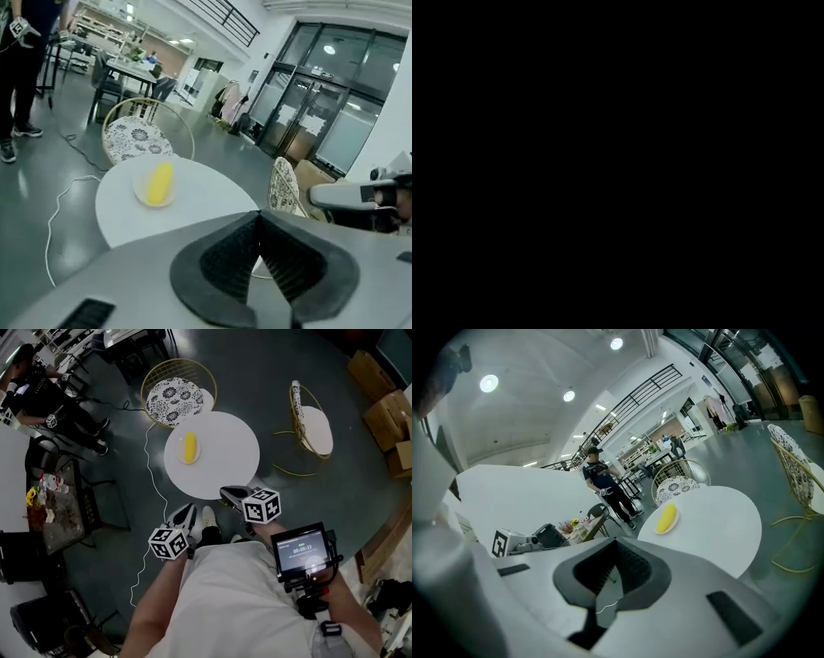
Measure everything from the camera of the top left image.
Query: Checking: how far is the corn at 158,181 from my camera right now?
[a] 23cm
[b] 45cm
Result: [b] 45cm
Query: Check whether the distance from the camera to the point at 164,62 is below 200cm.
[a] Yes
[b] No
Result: [b] No
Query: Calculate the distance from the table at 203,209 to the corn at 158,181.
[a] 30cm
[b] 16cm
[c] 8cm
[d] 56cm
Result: [b] 16cm
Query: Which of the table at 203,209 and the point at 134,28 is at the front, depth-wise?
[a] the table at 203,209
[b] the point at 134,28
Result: [a] the table at 203,209
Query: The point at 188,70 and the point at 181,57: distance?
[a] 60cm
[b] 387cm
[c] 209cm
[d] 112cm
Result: [a] 60cm
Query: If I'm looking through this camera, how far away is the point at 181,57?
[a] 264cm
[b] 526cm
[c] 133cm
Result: [b] 526cm
